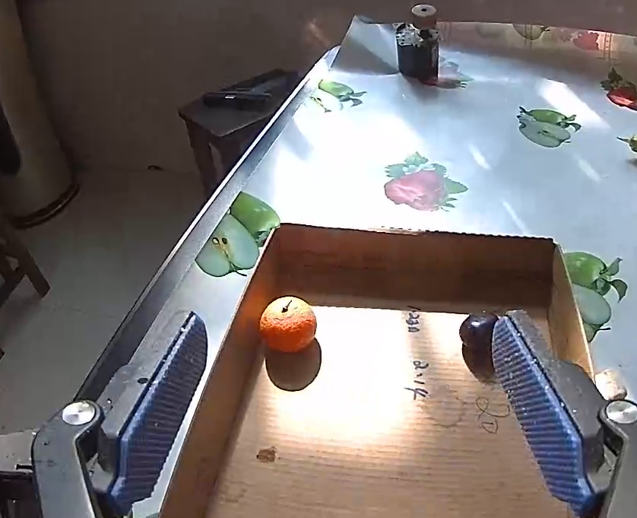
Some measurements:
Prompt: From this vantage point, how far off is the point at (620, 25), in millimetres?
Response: approximately 970 mm

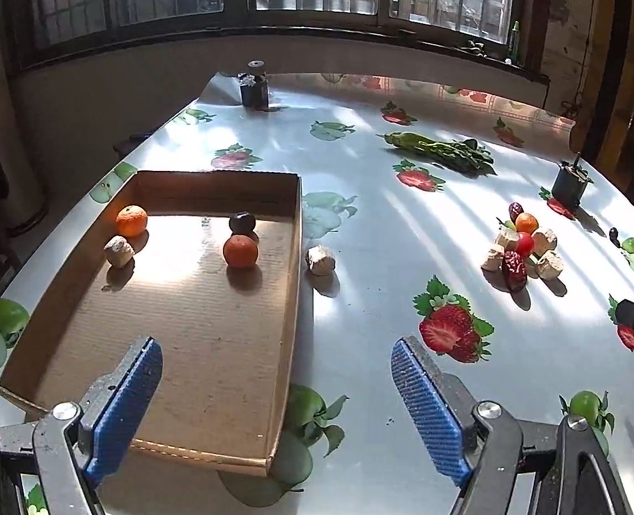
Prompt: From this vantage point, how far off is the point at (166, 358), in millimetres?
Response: approximately 231 mm

